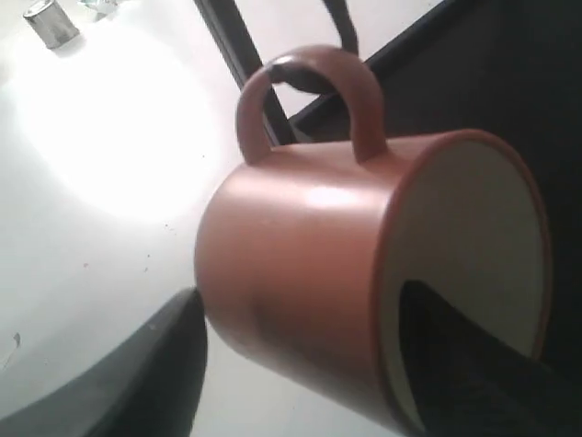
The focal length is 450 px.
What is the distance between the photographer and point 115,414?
0.07 metres

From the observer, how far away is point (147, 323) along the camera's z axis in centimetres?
9.9

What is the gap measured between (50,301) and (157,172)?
187mm

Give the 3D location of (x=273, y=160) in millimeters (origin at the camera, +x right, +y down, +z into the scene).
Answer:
(-6, -18, 144)

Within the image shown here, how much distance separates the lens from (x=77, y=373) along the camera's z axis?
0.43 metres

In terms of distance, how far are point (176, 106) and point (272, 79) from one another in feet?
1.83

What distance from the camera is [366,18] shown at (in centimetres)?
60.5

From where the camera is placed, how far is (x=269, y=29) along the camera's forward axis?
0.68 m

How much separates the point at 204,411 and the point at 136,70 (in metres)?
0.58

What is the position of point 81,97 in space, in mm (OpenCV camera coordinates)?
(-349, -201, 752)

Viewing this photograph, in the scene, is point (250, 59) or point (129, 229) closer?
point (250, 59)

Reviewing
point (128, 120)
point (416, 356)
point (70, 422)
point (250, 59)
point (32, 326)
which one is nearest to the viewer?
point (70, 422)

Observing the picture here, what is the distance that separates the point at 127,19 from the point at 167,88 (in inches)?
12.58

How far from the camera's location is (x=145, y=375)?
82 mm

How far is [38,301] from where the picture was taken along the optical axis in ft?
1.64

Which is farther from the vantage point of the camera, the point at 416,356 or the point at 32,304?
the point at 32,304

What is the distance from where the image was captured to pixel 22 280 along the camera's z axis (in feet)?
1.73

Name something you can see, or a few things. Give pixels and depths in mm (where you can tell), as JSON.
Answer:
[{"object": "rack hook", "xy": [338, 20]}, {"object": "pink mug", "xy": [292, 265], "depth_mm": 115}, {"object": "small metal can", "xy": [52, 22], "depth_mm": 889}]
